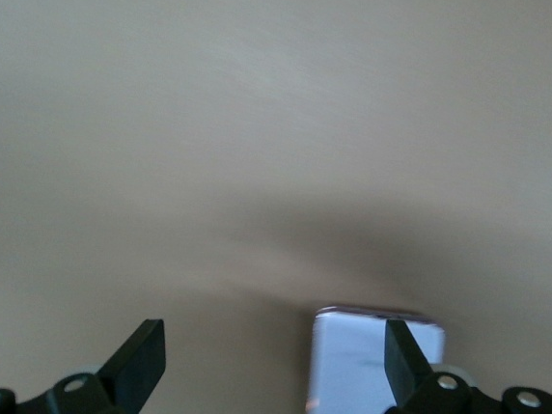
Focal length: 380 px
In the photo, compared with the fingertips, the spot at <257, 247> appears higher.
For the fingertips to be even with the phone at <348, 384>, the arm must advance 6.0 centimetres.
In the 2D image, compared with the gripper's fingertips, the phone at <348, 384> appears lower.
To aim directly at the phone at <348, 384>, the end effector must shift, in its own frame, down.
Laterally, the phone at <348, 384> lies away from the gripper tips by 4.1 centimetres right.
